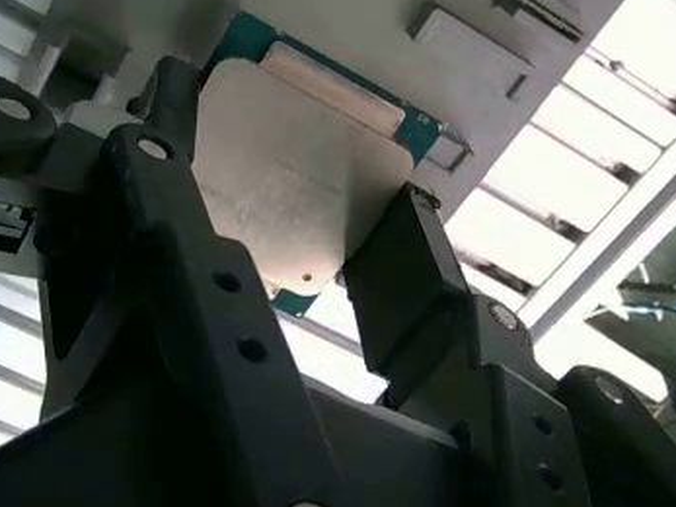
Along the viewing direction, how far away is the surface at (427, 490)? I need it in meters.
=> 0.086 m
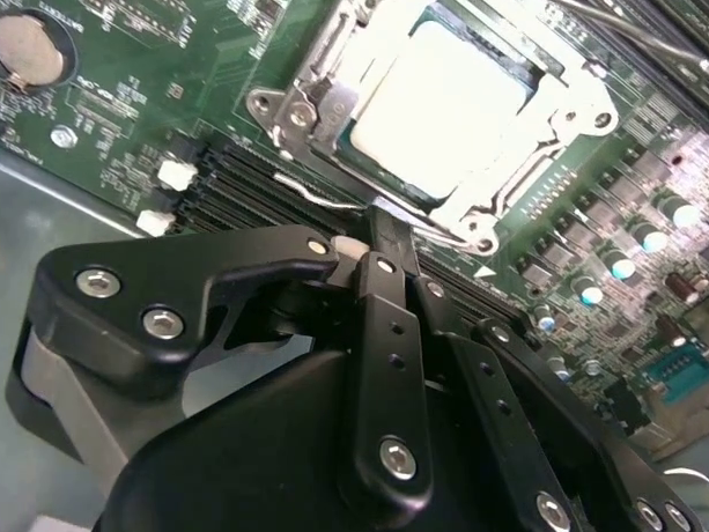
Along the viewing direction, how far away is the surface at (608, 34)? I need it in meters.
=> 0.134 m
